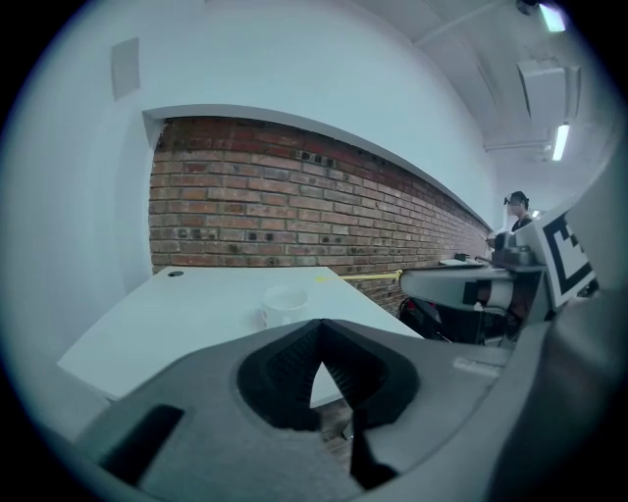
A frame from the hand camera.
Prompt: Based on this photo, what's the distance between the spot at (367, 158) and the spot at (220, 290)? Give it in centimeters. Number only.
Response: 99

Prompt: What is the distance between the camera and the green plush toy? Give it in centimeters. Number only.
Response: Green plush toy not visible.

